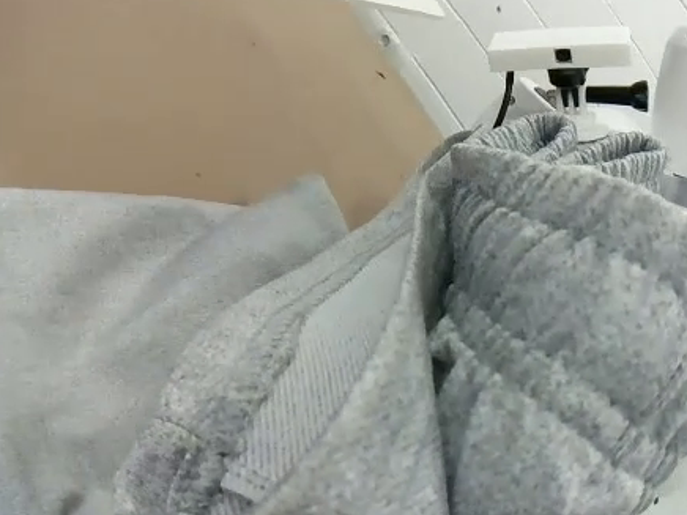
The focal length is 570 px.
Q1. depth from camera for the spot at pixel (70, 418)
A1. 22.3 cm.

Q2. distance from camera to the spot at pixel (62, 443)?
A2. 21.4 cm.

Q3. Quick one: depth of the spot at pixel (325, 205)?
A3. 42.6 cm.

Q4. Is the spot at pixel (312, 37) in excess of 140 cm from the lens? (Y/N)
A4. N.

